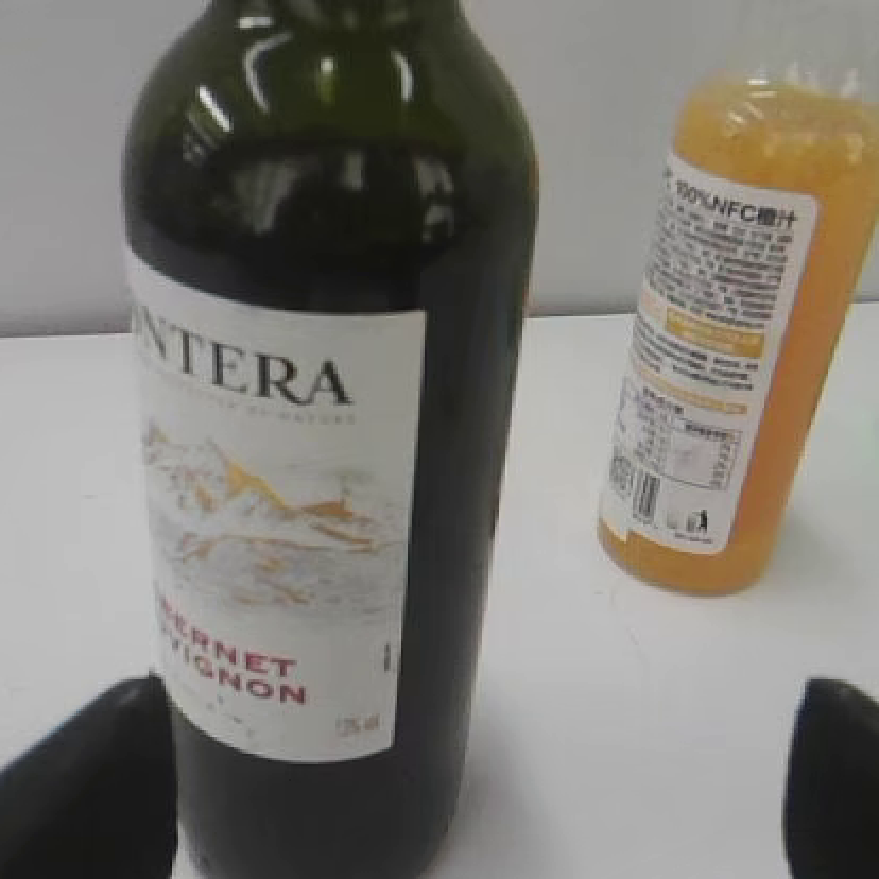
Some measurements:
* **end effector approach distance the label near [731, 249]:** 6.7 inches
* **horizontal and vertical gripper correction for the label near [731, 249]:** right: 2.6 inches, up: 1.3 inches
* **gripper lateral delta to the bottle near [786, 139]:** right: 3.0 inches
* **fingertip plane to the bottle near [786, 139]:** 6.5 inches
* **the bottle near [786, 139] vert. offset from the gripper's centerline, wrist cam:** up: 2.4 inches
